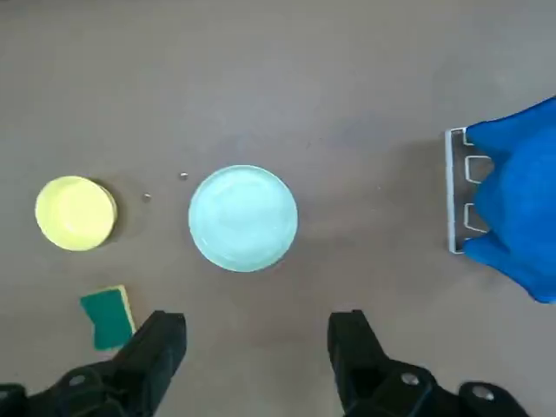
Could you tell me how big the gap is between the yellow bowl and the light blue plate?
Approx. 113 mm.
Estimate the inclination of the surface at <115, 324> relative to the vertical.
Approx. 88°.
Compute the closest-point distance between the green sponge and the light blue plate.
Approx. 149 mm.
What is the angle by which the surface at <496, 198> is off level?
Approx. 84°.
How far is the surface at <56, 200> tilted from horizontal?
Approx. 55°.
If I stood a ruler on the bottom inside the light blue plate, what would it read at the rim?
Approx. 14 mm.
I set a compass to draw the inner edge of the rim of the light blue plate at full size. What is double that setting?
Approx. 172 mm.
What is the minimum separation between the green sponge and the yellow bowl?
Approx. 74 mm.
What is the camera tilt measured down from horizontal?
Approx. 82°.
